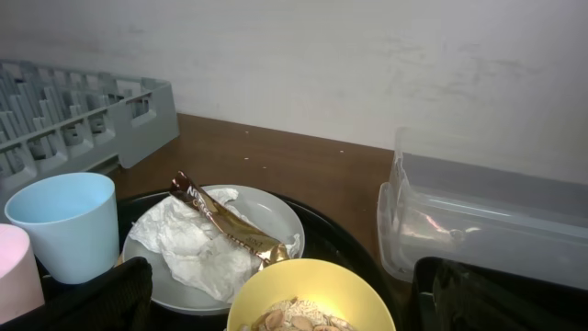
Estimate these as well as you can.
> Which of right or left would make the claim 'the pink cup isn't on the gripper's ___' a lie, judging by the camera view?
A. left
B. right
A.
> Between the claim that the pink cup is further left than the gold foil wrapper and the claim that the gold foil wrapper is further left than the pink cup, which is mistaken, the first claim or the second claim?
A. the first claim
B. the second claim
B.
